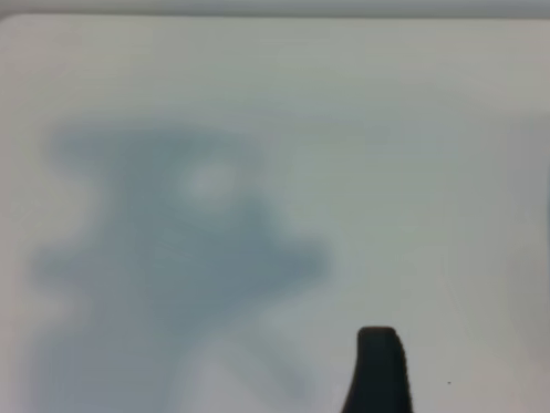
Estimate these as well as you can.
Which is closer to where the photo was taken from, the point at (x=38, y=105) or the point at (x=76, y=369)? Tell me briefly.
The nearer one is the point at (x=76, y=369).
The point at (x=92, y=34) is how far from the camera? Tell me briefly.
The point at (x=92, y=34) sits about 0.480 metres away.
The point at (x=231, y=148) — depth? Tell me briefly.
Somewhere near 0.433 metres.
